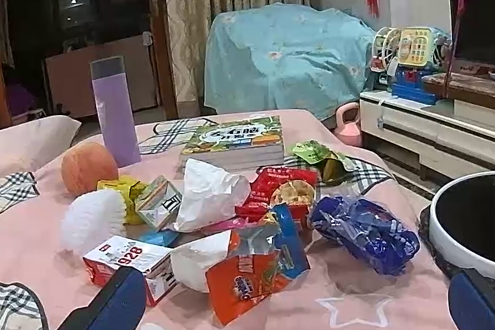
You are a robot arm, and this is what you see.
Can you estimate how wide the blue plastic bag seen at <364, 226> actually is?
About 4.6cm

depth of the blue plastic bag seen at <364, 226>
About 28.1cm

